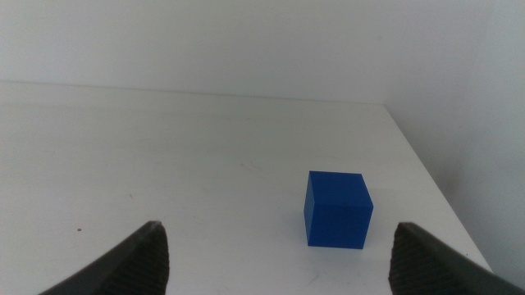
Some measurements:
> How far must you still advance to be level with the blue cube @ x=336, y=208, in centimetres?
17.9
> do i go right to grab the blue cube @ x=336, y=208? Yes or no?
Yes
